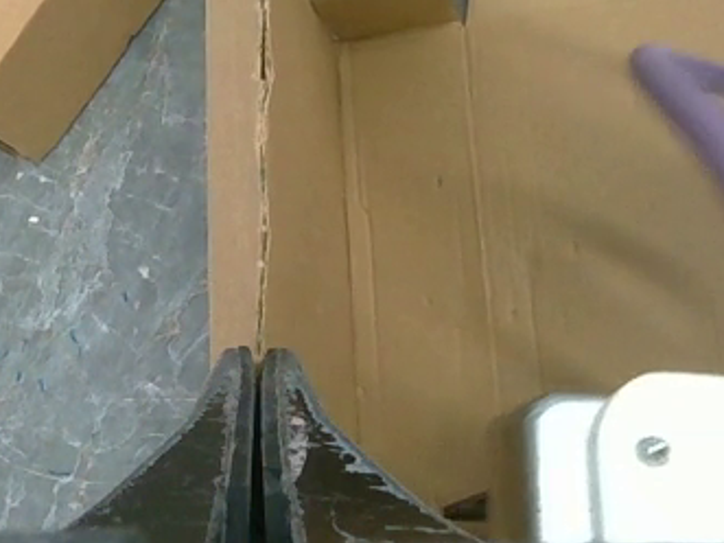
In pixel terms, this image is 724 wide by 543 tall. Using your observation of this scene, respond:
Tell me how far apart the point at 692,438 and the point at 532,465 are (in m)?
0.028

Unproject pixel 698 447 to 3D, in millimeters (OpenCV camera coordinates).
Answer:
(59, 31, 157)

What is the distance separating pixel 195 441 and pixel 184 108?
331 millimetres

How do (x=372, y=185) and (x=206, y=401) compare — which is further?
(x=372, y=185)

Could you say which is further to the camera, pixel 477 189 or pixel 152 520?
pixel 477 189

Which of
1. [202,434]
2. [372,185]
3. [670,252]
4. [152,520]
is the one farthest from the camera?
[372,185]

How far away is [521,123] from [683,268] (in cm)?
8.7

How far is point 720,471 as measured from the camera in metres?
0.156

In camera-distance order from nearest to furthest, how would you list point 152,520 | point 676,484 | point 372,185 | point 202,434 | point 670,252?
point 152,520 → point 202,434 → point 676,484 → point 670,252 → point 372,185

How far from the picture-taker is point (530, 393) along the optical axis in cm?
35.1

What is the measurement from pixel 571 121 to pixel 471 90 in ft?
0.145

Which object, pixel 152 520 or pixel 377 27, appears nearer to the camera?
pixel 152 520

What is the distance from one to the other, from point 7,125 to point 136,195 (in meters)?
0.068

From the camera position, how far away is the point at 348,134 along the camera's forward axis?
37.9 cm

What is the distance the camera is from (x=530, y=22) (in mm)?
378

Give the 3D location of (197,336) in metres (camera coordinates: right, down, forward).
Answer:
(-0.075, 0.029, 0.383)

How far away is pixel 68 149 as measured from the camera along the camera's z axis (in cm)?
41.6

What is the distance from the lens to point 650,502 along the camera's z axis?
6.03 inches

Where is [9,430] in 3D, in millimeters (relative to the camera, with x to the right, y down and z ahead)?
(-167, 76, 391)

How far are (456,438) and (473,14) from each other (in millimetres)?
183

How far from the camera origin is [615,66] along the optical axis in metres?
0.370

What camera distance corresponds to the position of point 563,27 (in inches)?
14.78

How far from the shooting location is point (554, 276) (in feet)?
1.176
